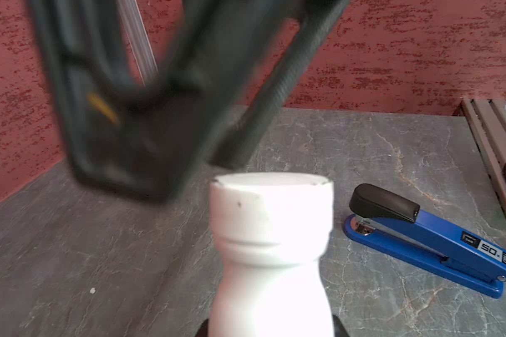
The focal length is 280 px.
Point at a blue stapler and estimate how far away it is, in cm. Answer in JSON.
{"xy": [388, 223], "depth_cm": 28.9}
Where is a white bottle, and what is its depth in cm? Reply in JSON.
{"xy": [271, 214], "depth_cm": 6.0}
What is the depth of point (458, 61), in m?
0.522
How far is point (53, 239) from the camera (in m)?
0.377
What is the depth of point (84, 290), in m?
0.310
